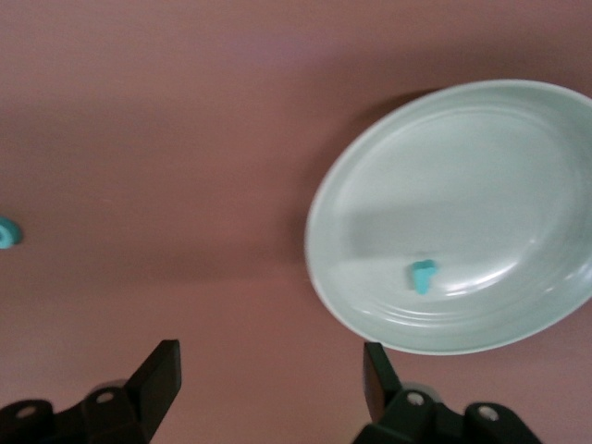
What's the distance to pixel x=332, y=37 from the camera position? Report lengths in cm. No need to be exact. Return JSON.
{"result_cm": 19}
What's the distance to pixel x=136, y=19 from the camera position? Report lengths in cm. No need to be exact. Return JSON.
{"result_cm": 19}
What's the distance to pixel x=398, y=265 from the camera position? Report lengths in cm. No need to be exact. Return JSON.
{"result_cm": 26}
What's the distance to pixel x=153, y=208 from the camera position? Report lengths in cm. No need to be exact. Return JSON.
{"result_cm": 25}
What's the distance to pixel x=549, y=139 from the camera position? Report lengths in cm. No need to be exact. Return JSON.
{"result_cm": 20}
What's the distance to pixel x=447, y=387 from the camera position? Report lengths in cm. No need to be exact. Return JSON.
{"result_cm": 33}
